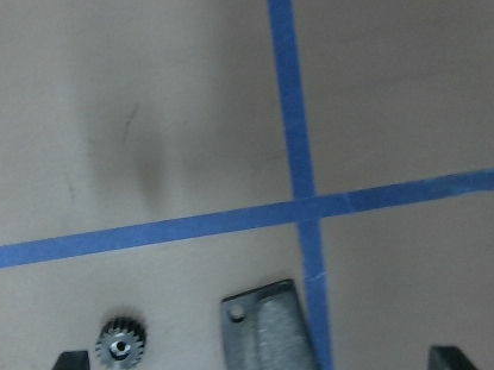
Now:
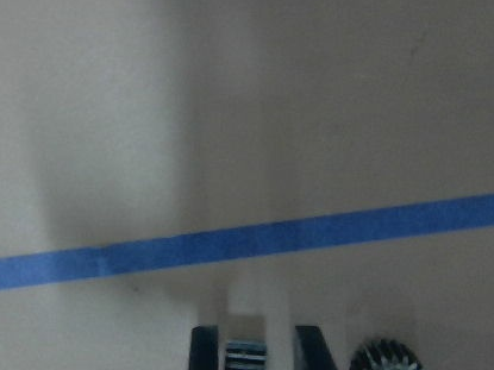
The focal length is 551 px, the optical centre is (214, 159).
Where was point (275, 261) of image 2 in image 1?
[45, 266]
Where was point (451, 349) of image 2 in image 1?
[171, 323]
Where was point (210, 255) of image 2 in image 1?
out of view
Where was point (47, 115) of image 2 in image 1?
out of view
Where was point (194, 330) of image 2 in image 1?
on the gripper
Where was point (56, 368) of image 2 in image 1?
out of view
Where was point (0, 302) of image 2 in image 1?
out of view
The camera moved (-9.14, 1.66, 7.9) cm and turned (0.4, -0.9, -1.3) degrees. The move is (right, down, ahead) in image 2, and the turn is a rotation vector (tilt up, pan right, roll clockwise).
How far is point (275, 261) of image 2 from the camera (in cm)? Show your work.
In image 1: (45, 266)
Lens distortion: small
Corrected for the turn = (45, 266) rotated by (-0.4, 0.9, 1.3) degrees = (52, 266)
Disparity in x = 52 − 275 = -223 px
Pixels from centre = 52 − 214 = -162 px
Depth = (focal length × move right − pixels from centre × move ahead) ÷ disparity = (551 × (-9.14) − (-162) × 7.9) ÷ (-223) = (-5036.14 − (-1279.8)) ÷ (-223) = -3756.34 ÷ (-223) = 16.8 cm
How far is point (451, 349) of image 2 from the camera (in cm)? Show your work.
In image 1: (171, 323)
Lens distortion: small
Corrected for the turn = (171, 323) rotated by (-0.4, 0.9, 1.3) degrees = (176, 326)
Disparity in x = 176 − 451 = -275 px
Pixels from centre = 176 − 214 = -38 px
Depth = (focal length × move right − pixels from centre × move ahead) ÷ disparity = (551 × (-9.14) − (-38) × 7.9) ÷ (-275) = (-5036.14 − (-300.2)) ÷ (-275) = -4735.94 ÷ (-275) = 17.2 cm
